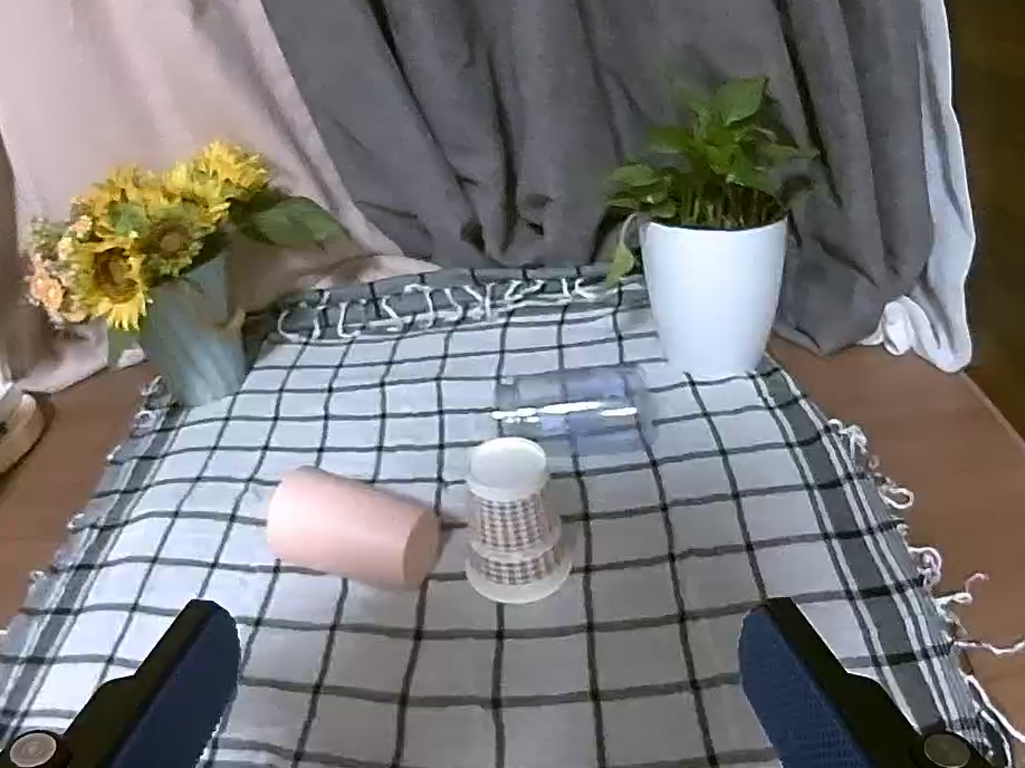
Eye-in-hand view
(1) Reading the image from its left edge, does the patterned paper cup located at (515, 534) come later than the pink cup located at (353, 525)?
A) yes
B) no
Solution: A) yes
(2) Poking the pink cup located at (353, 525) so it drifts away from the patterned paper cup located at (515, 534): left or right side, as the camera sees it?
A) left
B) right
Solution: B) right
